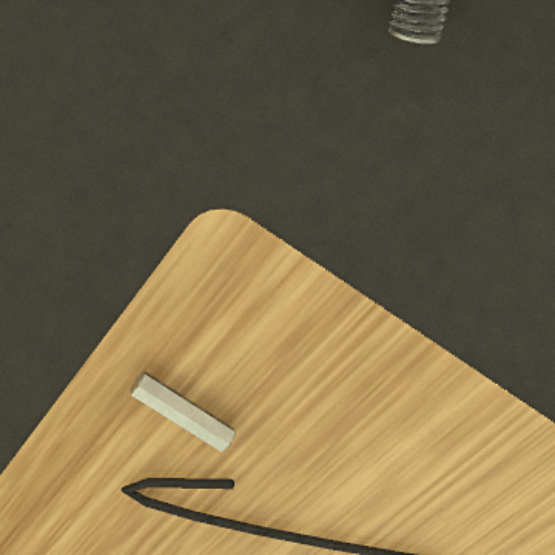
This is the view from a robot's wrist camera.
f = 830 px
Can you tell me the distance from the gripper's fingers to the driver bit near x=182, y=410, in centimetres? 15.3 centimetres
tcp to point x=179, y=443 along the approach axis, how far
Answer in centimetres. 14.3 centimetres
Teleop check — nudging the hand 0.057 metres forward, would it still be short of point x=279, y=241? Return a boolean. True
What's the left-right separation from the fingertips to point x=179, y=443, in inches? Left by 1.4 inches
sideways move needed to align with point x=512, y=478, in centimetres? Right by 7.1 centimetres
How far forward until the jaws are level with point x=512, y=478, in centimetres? 13.1 centimetres
